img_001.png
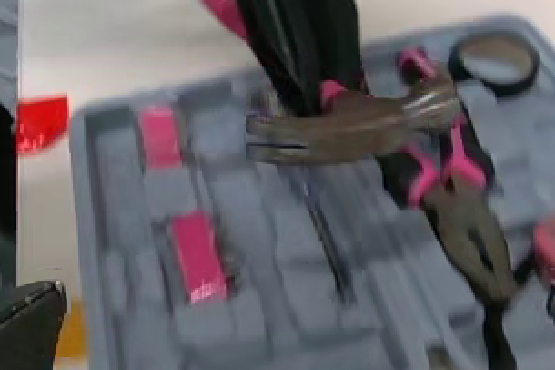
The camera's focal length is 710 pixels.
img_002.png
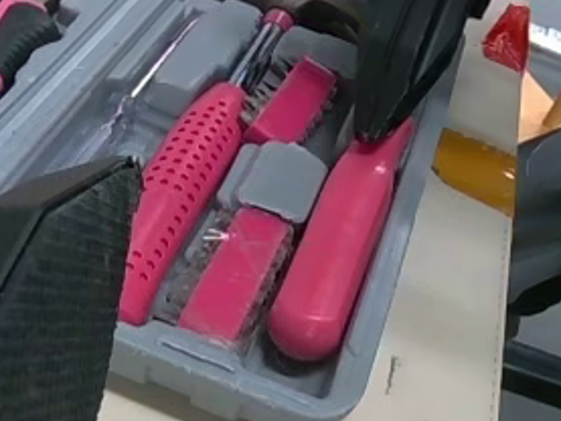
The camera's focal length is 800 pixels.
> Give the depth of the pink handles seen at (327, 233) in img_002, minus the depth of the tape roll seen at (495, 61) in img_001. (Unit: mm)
-121
